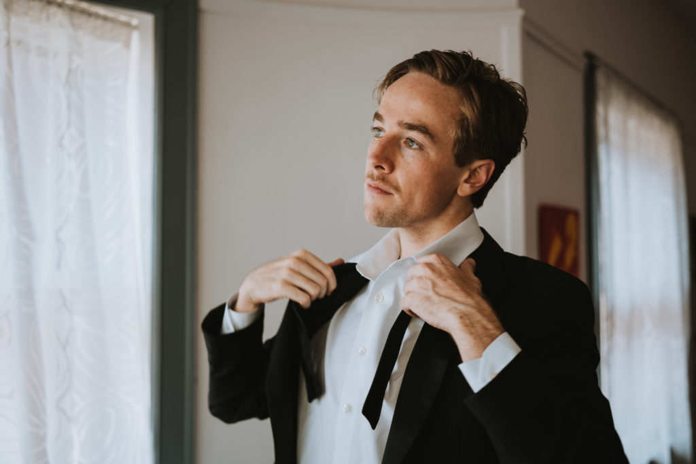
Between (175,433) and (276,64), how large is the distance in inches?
56.7

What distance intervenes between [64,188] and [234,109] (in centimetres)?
67

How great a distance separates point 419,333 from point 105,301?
1.19m

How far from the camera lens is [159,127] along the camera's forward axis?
1.89 metres

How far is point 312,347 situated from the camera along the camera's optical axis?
1315 millimetres

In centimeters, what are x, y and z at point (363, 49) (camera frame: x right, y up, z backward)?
(7, 75, -217)

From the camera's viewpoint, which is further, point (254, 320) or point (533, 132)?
point (533, 132)

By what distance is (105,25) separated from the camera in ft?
5.93

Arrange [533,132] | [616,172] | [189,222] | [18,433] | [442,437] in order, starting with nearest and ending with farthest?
[442,437], [18,433], [189,222], [533,132], [616,172]

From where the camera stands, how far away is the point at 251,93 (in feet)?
6.73

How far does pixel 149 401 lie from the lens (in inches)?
72.7

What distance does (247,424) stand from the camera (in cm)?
199

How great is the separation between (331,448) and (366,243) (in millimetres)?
1077

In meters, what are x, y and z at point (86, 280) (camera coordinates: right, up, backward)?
(-0.85, -0.16, -1.72)

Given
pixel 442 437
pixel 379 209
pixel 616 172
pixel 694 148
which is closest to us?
pixel 442 437

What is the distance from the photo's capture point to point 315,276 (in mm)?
1130

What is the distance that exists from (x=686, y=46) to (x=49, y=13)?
4.94 metres

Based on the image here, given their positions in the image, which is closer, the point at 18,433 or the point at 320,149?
the point at 18,433

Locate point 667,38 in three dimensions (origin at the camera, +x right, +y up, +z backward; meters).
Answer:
(2.52, 1.53, -4.16)

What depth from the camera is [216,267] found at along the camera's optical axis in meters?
1.98

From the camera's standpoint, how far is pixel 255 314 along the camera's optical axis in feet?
4.22

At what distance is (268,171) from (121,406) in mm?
986

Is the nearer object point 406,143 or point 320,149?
point 406,143
